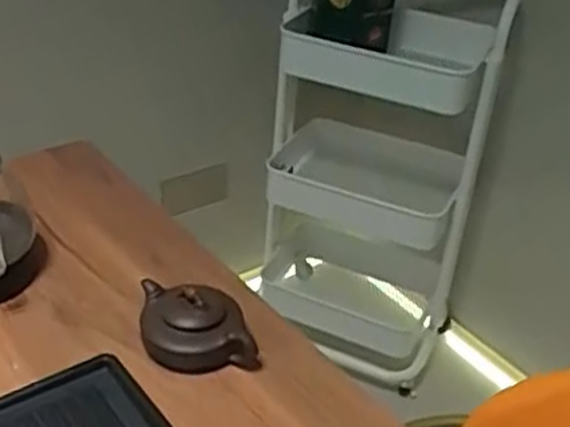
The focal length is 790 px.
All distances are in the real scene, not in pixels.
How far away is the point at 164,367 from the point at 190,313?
0.216 ft

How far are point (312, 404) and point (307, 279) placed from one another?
4.962 ft

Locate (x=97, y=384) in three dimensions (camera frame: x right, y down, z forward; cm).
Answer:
(-18.7, 17.1, 78.5)

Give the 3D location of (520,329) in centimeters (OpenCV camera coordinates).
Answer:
(64.9, 32.0, 221.6)

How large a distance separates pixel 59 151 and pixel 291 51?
0.685 meters

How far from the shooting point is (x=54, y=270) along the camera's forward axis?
0.932m

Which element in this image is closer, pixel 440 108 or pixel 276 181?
pixel 440 108

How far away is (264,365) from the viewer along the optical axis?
82.4cm

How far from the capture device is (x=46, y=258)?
94.4cm

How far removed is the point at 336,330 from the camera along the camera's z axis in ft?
6.228

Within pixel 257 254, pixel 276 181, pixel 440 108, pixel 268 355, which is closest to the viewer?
pixel 268 355

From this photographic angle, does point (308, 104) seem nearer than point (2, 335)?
No

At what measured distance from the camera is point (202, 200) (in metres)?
1.946

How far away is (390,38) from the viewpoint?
1692 millimetres

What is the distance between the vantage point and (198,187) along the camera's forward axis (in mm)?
1924

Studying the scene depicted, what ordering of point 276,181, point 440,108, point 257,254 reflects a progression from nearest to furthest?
point 440,108 < point 276,181 < point 257,254

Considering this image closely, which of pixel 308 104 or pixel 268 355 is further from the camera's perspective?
pixel 308 104

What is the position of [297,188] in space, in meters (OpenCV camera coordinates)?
(0.028, -0.055, 1.760)

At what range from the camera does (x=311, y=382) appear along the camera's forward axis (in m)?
0.821

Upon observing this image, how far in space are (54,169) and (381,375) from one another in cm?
99.6

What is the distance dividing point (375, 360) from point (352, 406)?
1.094 metres

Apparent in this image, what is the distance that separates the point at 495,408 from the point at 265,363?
26.4cm

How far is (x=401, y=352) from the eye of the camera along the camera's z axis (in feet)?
6.117
